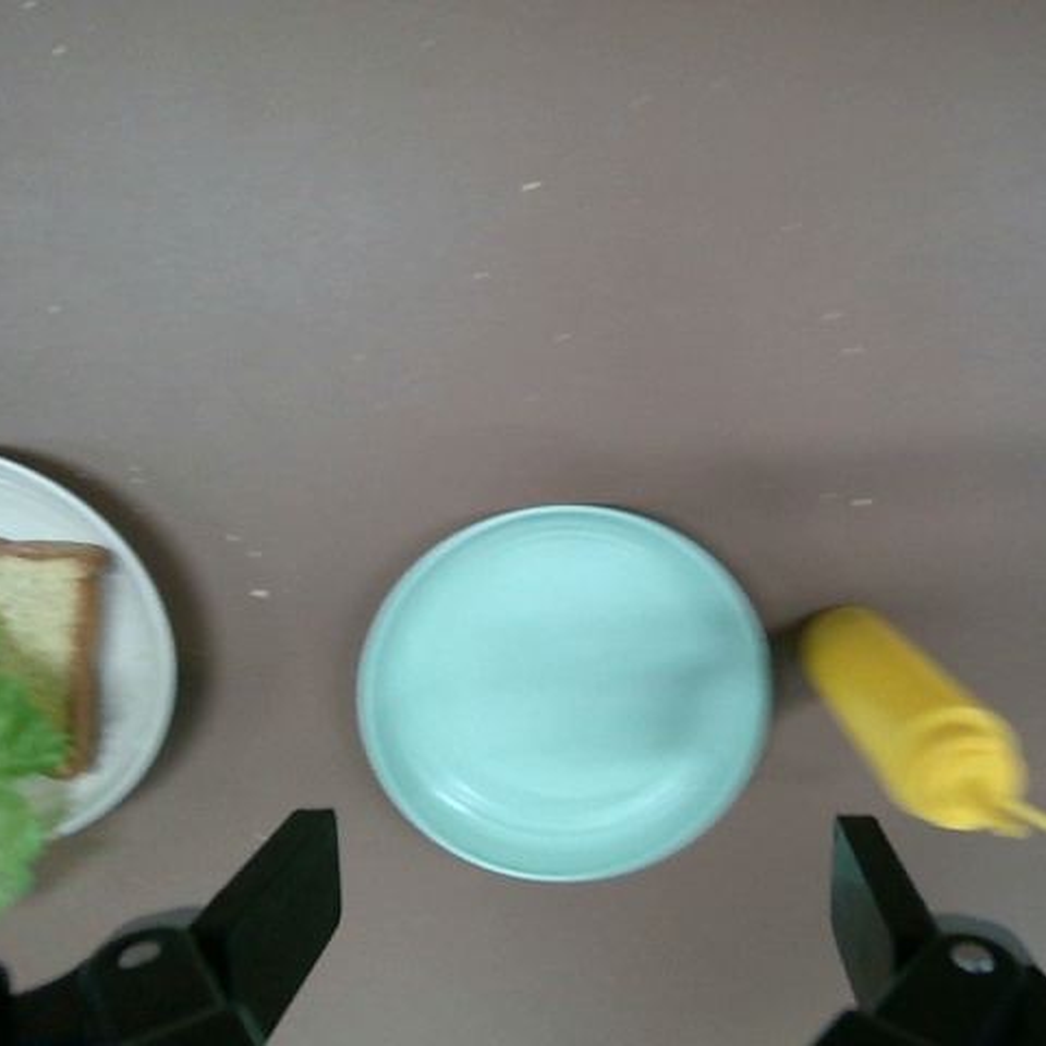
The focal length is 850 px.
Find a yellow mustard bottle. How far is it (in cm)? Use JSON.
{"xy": [918, 744], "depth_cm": 31.4}
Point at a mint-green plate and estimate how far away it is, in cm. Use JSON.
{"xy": [563, 689], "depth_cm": 43.9}
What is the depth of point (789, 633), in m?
0.450
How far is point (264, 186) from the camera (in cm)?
38.0
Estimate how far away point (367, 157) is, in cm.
38.2
